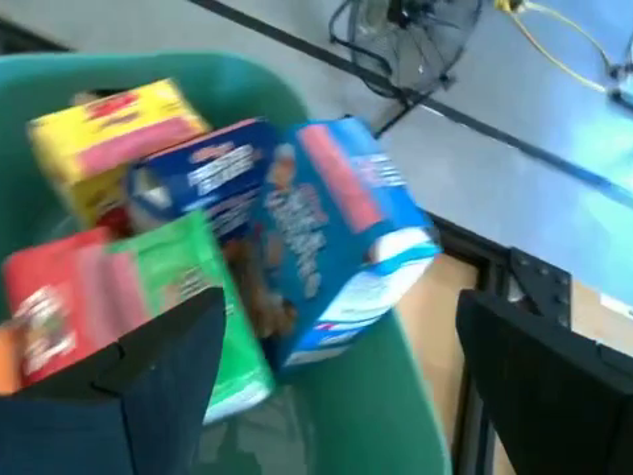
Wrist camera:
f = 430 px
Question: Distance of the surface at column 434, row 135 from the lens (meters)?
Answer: 1.695

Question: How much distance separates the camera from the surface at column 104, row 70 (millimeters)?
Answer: 228

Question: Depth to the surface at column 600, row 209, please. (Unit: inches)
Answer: 70.2

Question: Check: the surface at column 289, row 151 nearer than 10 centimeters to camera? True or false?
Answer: false

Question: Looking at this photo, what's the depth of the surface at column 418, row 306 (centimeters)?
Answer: 34.1

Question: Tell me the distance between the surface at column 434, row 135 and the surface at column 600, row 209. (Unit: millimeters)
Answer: 766

